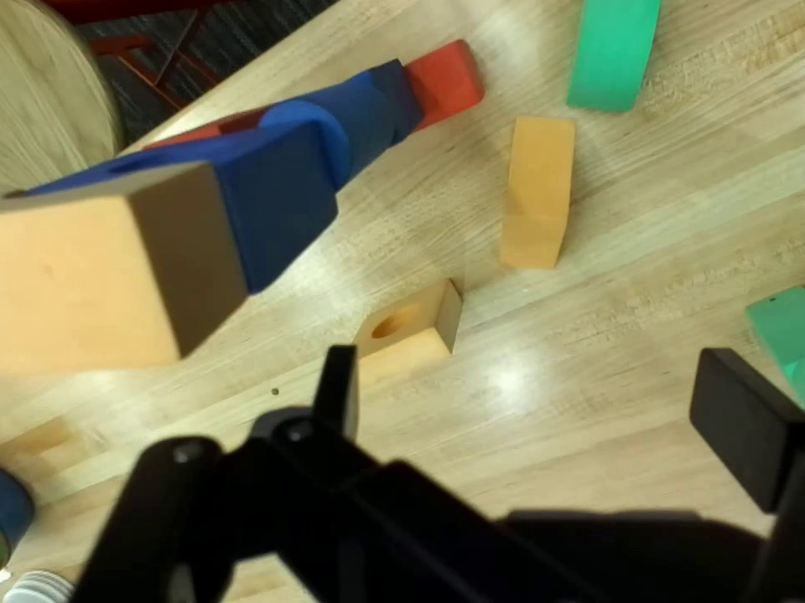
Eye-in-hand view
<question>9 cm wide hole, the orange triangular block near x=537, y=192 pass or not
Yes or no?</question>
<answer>Yes</answer>
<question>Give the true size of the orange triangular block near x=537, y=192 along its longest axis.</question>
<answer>About 9.6 cm</answer>
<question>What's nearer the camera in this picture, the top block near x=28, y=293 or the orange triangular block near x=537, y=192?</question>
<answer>The top block</answer>
